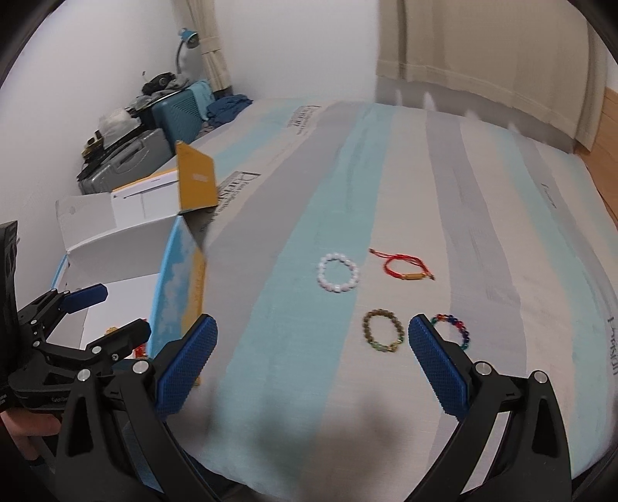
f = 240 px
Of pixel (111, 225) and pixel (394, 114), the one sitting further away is pixel (394, 114).
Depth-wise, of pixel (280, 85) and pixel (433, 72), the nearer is pixel (433, 72).
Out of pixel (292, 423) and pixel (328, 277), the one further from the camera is pixel (328, 277).
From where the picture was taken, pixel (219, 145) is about 0.835 meters away.
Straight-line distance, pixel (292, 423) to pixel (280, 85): 1.360 meters.
